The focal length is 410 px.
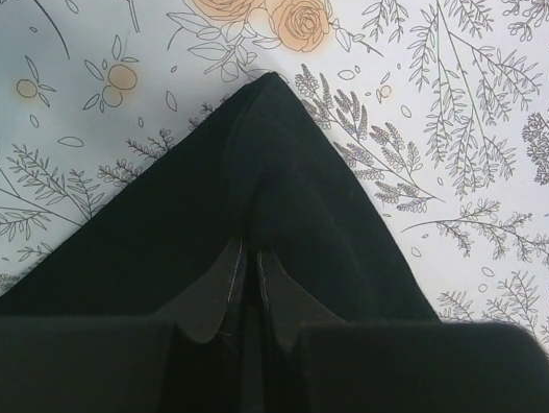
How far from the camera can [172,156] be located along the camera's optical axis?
0.647 ft

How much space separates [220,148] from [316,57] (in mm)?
65

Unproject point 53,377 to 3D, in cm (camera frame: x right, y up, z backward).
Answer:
(-1.7, -1.3, -3.1)

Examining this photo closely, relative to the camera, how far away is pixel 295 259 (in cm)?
22.9

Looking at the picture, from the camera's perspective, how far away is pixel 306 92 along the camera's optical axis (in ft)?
0.670

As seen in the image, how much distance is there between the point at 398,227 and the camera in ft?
0.791

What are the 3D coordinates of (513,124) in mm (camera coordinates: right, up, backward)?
(135, 46, -236)

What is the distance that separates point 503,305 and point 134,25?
0.279 meters

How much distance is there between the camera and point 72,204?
0.196 meters

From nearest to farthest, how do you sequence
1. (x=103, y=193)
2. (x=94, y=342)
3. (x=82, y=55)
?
(x=94, y=342), (x=82, y=55), (x=103, y=193)

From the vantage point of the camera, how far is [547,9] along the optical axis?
0.218 metres

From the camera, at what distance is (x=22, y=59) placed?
0.172 metres

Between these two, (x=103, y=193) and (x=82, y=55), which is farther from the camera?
(x=103, y=193)

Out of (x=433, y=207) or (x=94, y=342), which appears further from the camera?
(x=433, y=207)

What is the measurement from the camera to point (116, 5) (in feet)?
0.569

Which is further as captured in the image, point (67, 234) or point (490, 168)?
point (490, 168)

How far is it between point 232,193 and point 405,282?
119 mm

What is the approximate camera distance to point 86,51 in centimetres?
17.7

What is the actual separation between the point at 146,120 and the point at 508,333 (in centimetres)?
18.4

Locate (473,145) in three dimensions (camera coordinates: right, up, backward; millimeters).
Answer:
(112, 34, -235)

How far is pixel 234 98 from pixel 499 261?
0.196 meters

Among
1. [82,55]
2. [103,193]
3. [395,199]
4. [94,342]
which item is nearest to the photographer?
[94,342]
